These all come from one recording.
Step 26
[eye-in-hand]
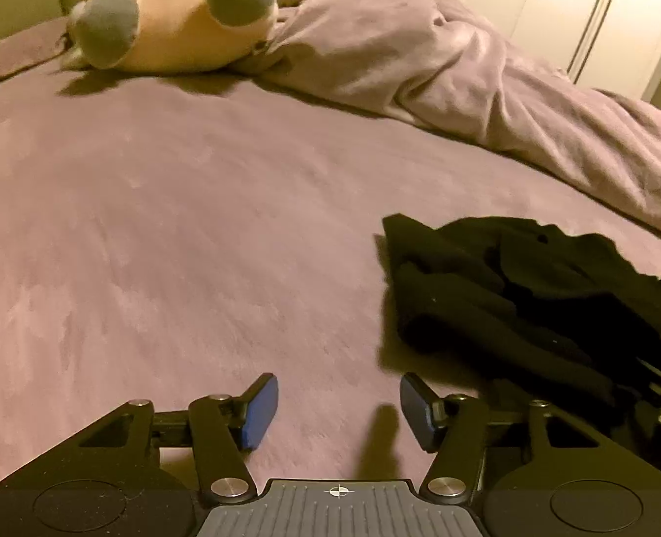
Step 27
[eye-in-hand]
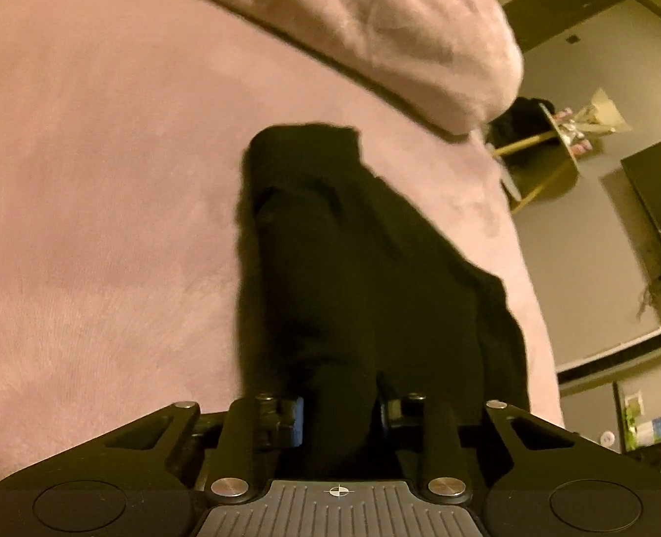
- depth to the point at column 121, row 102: 6.3 inches
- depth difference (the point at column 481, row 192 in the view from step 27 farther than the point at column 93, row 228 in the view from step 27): 14.2 inches
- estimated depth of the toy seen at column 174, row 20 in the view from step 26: 14.6 inches
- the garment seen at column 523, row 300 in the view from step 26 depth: 7.9 inches
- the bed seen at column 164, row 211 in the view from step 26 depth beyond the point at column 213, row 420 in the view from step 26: 6.1 inches
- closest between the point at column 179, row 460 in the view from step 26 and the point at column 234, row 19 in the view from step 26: the point at column 179, row 460 in the view from step 26
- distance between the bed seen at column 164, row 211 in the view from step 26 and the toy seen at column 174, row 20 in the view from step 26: 12.9 inches
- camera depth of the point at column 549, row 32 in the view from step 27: 87.0 inches
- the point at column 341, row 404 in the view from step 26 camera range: 6.5 inches
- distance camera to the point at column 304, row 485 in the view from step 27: 2.4 inches
